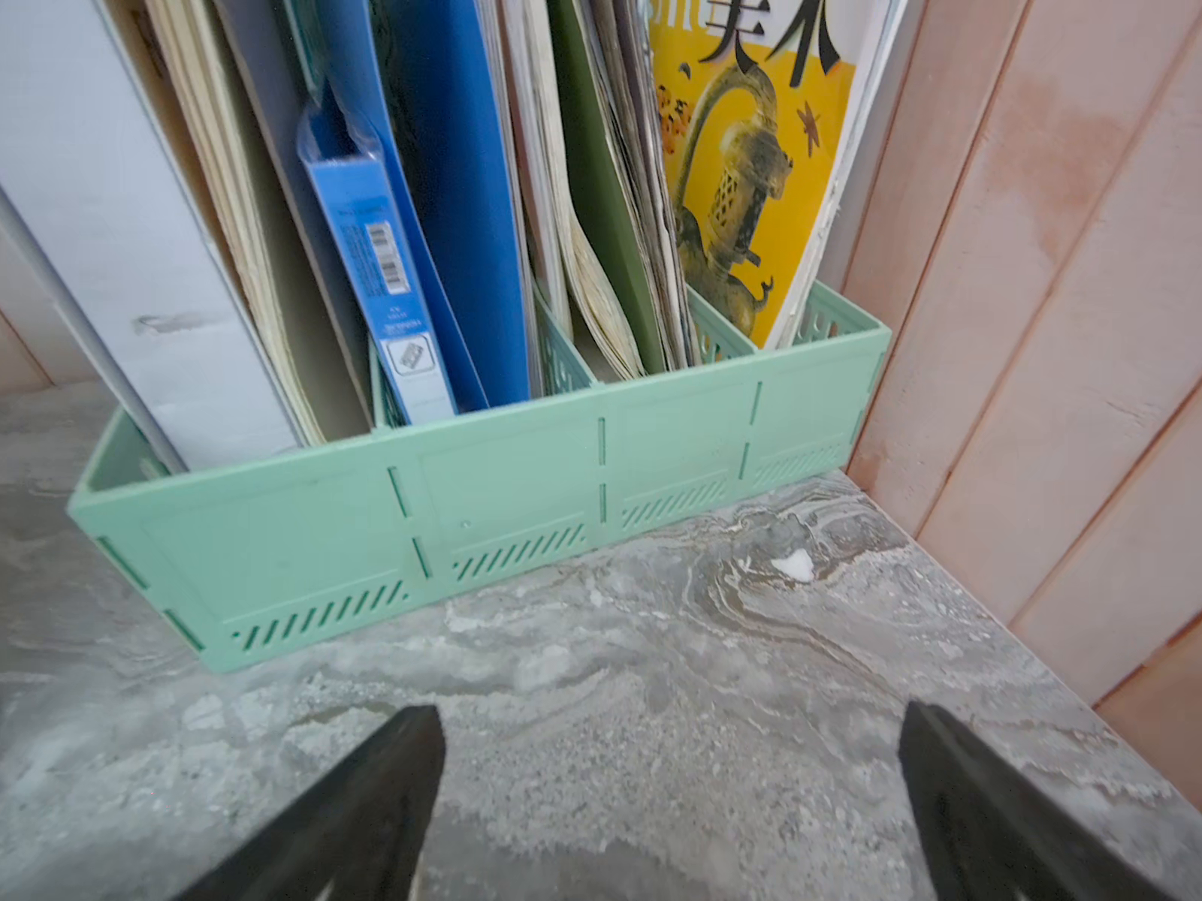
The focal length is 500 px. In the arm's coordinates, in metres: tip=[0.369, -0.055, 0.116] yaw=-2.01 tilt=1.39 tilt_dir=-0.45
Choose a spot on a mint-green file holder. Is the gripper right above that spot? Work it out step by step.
Mint-green file holder: at (483, 514)
Where the gripper would land: below the picture
Gap right in the picture ≈ -0.081 m
Gap up in the picture ≈ 0.110 m
Picture right, in the arm's axes = (cos(yaw), sin(yaw)) = (cos(-2.01), sin(-2.01)) = (-0.425, -0.905)
Picture up, in the arm's axes = (-sin(yaw), cos(yaw)) = (0.905, -0.425)
Move = gap right × picture right + gap up × picture up = -0.081 × (-0.425, -0.905) + 0.110 × (0.905, -0.425) = (0.134, 0.027) m
Goal = tip + move = (0.369, -0.055) + (0.134, 0.027) = (0.503, -0.028) m
Distance to move = √(0.134² + 0.027²) = 0.137 m
Lined up (within 0.02 m)? 0.137 ≥ 0.02, so no
